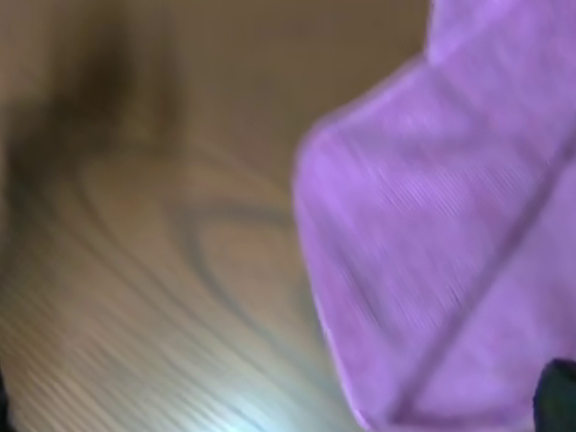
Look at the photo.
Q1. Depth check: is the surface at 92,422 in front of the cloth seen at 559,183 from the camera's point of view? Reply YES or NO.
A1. NO.

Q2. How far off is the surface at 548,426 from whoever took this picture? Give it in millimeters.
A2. 94 mm.

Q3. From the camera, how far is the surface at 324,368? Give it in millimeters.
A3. 278 mm.

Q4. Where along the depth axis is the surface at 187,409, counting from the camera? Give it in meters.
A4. 0.296 m.

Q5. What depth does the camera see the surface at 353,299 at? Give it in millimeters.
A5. 273 mm.

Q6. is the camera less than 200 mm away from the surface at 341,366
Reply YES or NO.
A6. NO.

